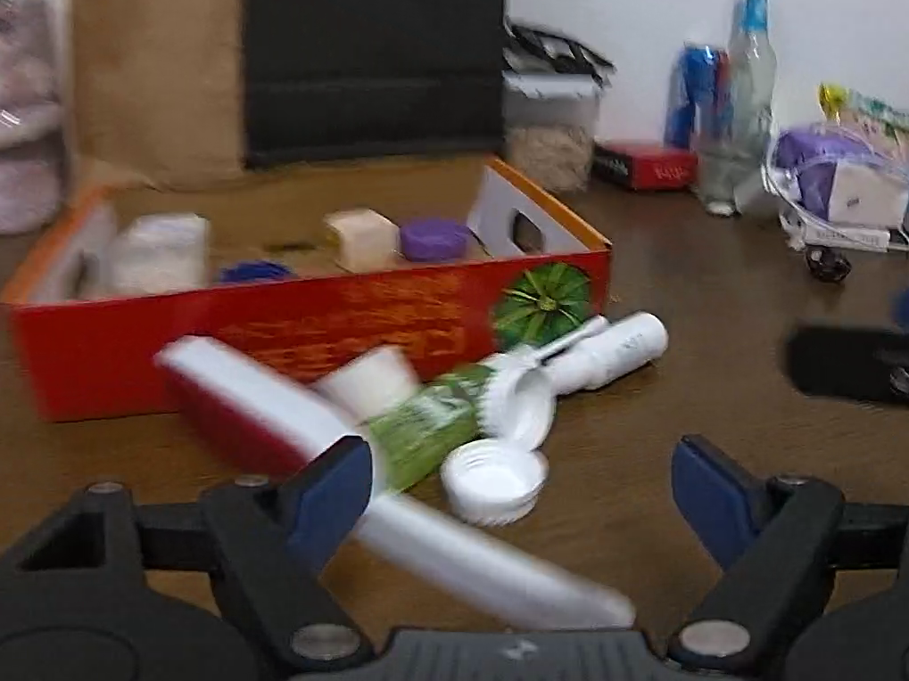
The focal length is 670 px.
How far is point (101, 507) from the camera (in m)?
0.081
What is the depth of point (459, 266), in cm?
33.5
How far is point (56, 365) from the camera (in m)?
0.276
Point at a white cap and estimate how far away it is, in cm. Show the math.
Position in the image: (493, 479)
Opposite edges: (447, 494), (546, 467)
Span in pixels = sqrt((546 - 447)**2 + (494 - 467)**2) = 103 px
Physical span ~ 4.3 cm
Distance from the camera = focal length * physical span / span in pixels = 670 * 4.3 / 103 = 28.0 cm
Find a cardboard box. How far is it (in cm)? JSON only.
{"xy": [87, 355], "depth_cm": 28.0}
